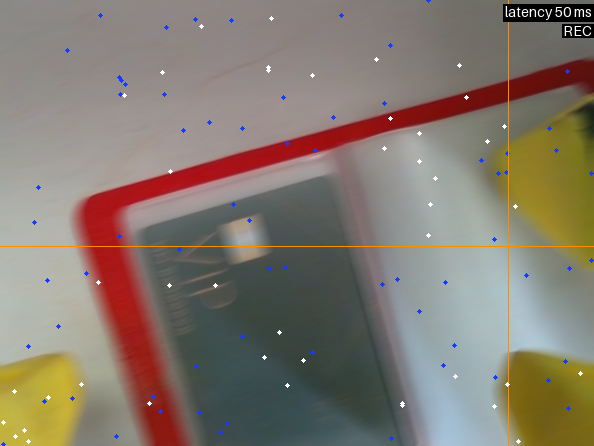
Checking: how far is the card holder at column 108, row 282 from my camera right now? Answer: 116 millimetres
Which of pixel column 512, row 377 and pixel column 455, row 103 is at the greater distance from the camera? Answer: Pixel column 455, row 103
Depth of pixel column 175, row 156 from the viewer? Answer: 119 millimetres
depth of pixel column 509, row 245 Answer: 130 millimetres
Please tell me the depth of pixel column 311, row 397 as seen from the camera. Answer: 122 millimetres
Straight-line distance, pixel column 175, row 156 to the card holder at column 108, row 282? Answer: 40 millimetres
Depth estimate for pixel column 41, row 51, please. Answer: 113 millimetres
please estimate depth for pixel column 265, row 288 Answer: 121 millimetres
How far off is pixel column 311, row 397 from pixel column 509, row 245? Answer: 75 millimetres
